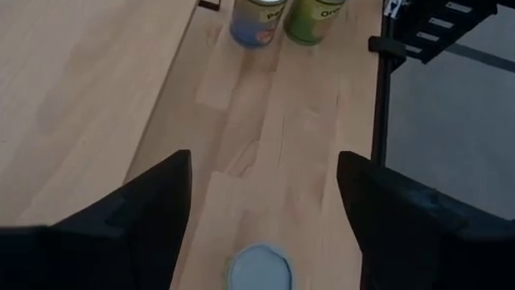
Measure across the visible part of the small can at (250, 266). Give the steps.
True span ≈ 6.2 cm
Edges: (227, 266), (291, 266)
Span in the image = 291 - 227 = 64 px
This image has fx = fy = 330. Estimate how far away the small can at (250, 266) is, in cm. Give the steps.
Depth = focal length × true span / span in the image = 330 × 6.2 / 64 = 32.0 cm
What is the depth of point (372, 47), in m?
0.499
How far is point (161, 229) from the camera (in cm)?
7.5
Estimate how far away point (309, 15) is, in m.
0.428
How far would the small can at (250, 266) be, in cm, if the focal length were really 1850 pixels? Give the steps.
Depth = focal length × true span / span in the image = 1850 × 6.2 / 64 = 179.2 cm
